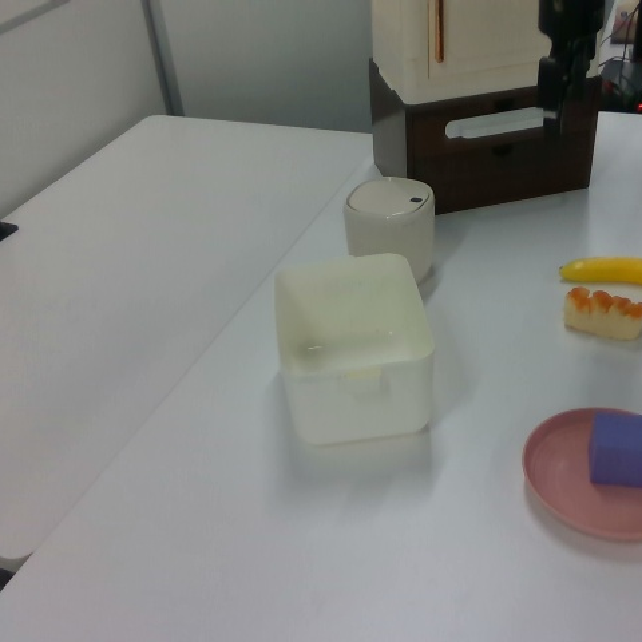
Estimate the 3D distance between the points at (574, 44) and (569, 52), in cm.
1.9
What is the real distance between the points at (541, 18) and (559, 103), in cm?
10.0
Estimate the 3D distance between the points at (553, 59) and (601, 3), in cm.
7.8
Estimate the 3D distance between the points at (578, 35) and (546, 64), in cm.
4.8
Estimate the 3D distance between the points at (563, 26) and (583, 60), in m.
0.093
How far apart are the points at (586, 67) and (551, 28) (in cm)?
11.4
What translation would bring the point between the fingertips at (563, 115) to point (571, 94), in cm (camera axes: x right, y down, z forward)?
1.6, -3.4, 2.4
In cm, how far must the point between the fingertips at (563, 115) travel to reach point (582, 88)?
4.8
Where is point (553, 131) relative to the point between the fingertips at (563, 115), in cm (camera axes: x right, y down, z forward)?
-2.3, 3.0, -4.1
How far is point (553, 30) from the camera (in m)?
0.934
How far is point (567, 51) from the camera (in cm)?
94.2
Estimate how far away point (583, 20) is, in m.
0.917
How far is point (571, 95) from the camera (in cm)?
106.2
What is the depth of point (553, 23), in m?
0.929
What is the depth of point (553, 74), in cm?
93.2
